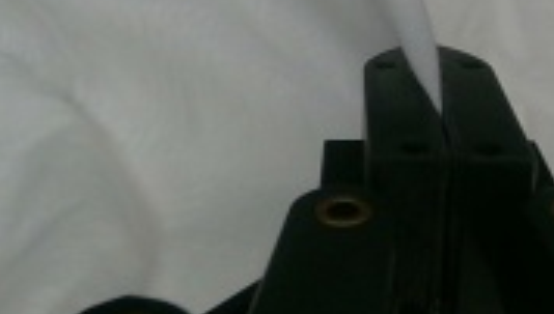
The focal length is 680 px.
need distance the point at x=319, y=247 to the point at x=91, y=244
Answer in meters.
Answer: 0.165 meters
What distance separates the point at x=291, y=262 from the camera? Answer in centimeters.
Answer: 6.7 centimeters
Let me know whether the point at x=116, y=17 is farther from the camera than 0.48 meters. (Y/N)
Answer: N
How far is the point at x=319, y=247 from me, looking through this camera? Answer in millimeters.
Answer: 69 millimeters
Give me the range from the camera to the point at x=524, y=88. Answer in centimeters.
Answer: 26.0 centimeters
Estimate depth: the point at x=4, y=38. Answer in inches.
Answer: 10.8 inches
